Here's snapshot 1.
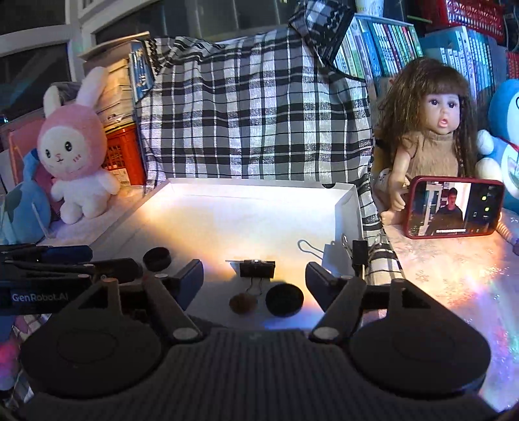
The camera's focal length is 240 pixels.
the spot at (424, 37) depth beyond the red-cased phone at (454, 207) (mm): 113
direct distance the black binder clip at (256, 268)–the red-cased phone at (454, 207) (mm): 254
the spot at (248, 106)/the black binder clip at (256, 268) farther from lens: spot at (248, 106)
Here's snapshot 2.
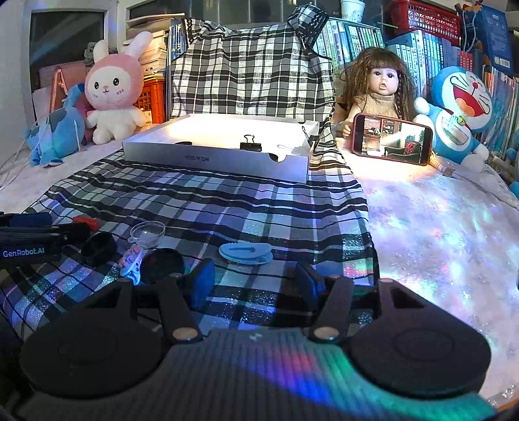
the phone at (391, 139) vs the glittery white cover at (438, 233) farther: phone
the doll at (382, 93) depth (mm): 404
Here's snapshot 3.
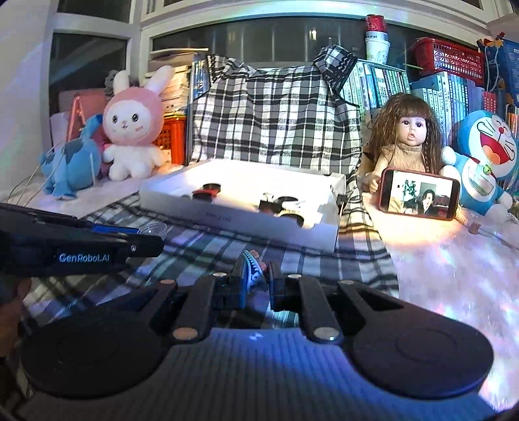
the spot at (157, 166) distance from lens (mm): 612
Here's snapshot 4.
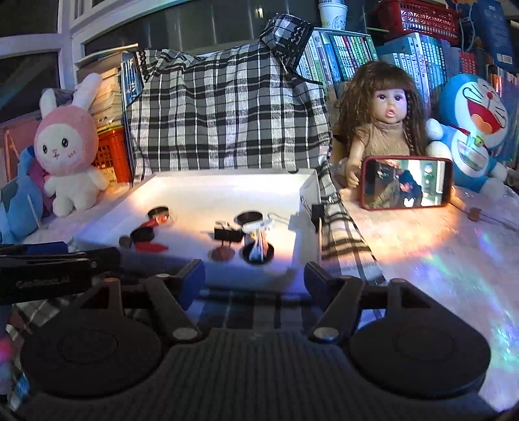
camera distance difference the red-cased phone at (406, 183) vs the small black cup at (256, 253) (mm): 66
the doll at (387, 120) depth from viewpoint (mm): 332
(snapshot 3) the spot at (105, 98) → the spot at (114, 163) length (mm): 236
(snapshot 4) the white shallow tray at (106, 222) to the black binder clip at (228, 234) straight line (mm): 193
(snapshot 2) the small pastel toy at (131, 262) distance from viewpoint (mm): 154
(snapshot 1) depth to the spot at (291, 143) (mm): 343
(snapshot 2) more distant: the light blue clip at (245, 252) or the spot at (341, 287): light blue clip at (245, 252)
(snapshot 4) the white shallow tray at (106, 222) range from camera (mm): 311
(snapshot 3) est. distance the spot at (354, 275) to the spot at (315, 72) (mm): 446
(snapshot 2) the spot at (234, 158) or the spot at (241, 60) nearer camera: spot at (234, 158)
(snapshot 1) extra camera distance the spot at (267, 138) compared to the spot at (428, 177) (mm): 127
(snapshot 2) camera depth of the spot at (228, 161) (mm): 307
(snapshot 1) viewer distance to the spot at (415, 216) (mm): 246
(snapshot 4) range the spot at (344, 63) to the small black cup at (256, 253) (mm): 455
